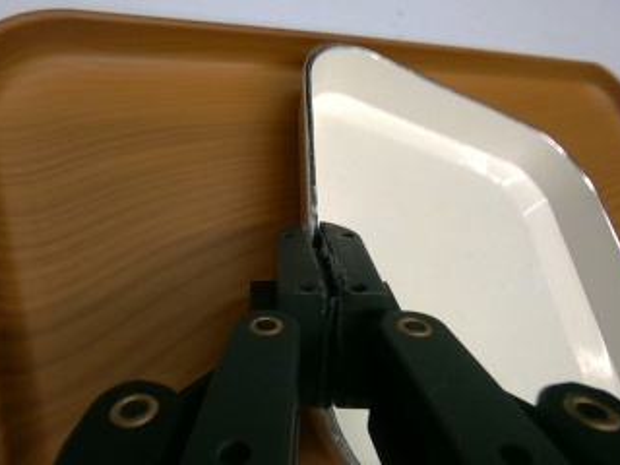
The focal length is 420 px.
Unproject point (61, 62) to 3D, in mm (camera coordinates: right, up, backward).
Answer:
(-76, 52, -122)

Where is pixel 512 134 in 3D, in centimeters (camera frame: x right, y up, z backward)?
(9.4, 4.6, -20.4)

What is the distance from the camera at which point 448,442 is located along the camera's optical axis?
50 millimetres

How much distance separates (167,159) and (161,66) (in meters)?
0.04

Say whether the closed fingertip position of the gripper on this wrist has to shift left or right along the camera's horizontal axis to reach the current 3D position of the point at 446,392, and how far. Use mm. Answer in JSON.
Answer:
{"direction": "right", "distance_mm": 18}

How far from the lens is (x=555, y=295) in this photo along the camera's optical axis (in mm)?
191

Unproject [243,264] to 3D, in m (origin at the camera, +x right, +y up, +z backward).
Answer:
(-0.021, -0.010, -0.128)

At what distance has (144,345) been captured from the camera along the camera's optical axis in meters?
0.11

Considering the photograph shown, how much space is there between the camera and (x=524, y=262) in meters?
0.19

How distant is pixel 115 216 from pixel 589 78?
0.33 m

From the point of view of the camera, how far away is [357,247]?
9.7 cm

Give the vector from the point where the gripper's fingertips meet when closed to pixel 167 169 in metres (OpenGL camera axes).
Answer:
(-0.045, 0.027, -0.014)

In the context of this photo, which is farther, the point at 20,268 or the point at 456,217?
the point at 456,217

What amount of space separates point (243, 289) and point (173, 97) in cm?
6.9

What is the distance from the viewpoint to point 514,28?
0.30 m

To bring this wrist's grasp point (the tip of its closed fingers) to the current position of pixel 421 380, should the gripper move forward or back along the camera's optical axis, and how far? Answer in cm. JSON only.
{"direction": "back", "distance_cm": 5.4}

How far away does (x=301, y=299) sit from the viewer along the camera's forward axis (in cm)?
7.8

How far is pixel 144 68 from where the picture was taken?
0.14m

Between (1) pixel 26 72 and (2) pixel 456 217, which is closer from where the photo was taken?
(1) pixel 26 72

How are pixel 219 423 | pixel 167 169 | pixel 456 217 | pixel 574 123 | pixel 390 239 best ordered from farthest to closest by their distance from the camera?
1. pixel 574 123
2. pixel 456 217
3. pixel 390 239
4. pixel 167 169
5. pixel 219 423

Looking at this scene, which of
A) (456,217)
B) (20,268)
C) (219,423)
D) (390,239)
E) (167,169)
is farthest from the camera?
(456,217)

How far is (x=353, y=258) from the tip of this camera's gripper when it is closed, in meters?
0.02

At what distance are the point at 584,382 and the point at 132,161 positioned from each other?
189mm

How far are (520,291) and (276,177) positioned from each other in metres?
0.11

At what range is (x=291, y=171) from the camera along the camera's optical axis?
15.0 cm

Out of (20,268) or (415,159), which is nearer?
(20,268)
